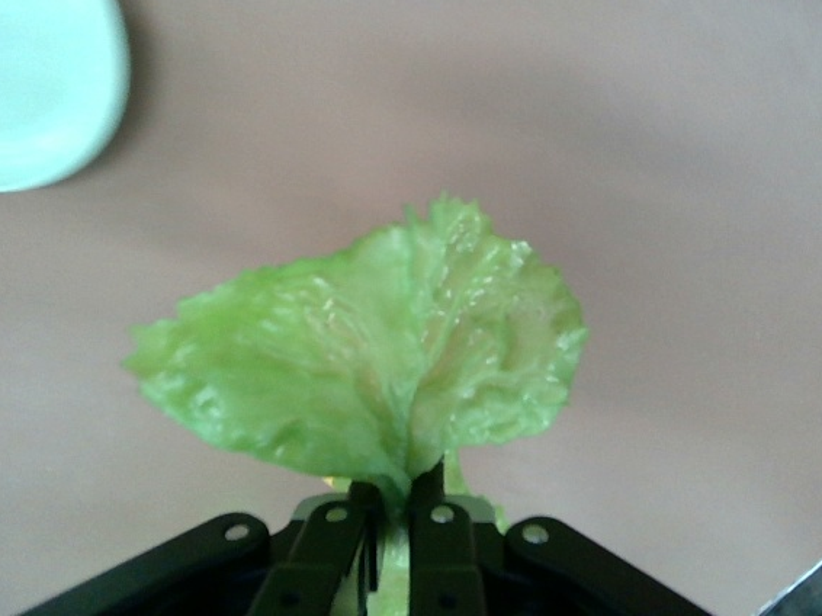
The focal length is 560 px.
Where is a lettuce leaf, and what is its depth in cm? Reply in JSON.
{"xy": [418, 343], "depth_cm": 13.7}
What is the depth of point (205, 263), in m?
0.416
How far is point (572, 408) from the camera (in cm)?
53.3
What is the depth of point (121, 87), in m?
0.324
